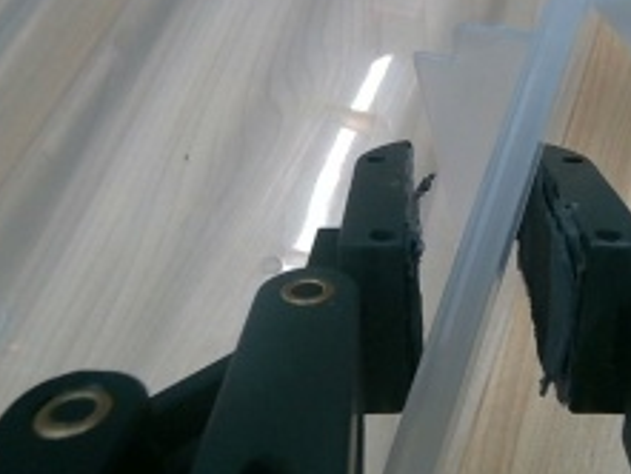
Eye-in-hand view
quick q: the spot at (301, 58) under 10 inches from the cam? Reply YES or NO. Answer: YES
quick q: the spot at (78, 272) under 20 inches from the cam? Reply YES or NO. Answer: YES
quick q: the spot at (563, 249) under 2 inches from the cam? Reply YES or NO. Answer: NO
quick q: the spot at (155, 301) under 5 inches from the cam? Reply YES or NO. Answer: NO
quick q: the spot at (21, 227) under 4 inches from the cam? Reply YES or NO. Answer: NO
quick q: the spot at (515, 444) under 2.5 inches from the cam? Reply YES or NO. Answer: NO
